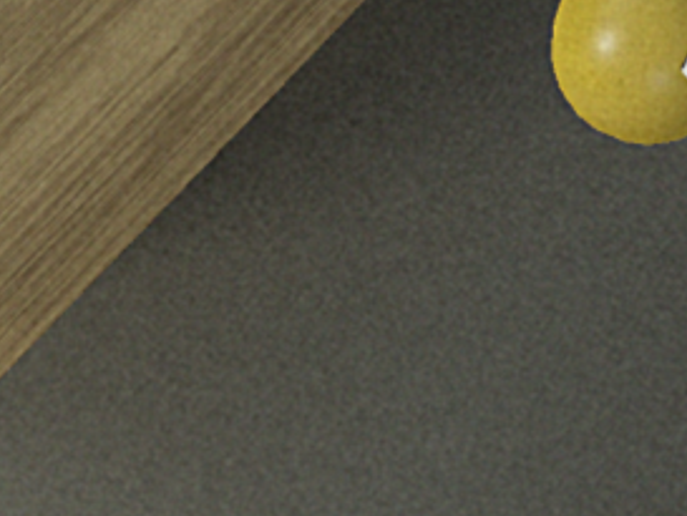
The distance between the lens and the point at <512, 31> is 78.2 centimetres.
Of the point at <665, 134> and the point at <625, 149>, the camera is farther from the point at <625, 149>.
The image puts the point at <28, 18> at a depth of 76.8 centimetres.
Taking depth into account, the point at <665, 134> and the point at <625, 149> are 36.8 centimetres apart.
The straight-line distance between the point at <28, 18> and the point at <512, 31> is 27.8 centimetres.
